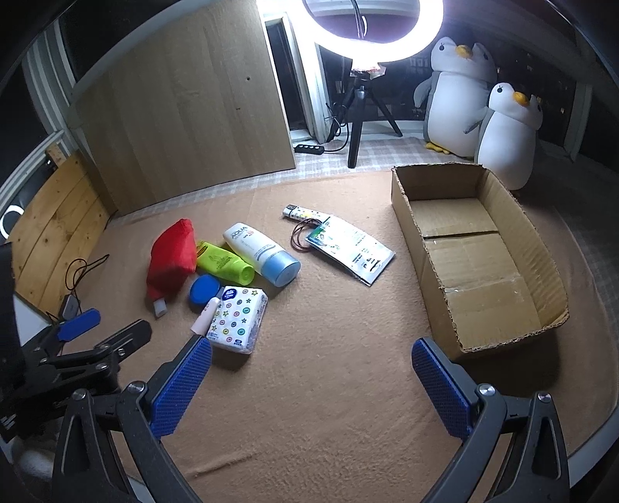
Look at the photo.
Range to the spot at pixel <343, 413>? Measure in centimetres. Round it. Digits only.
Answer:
20
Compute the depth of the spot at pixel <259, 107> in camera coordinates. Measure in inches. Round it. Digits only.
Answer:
14
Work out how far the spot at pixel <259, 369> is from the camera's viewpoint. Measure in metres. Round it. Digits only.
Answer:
0.24
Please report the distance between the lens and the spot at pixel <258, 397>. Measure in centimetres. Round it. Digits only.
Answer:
22
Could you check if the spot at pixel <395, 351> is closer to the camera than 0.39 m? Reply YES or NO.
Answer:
YES
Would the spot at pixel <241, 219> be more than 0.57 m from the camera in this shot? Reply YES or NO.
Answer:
NO
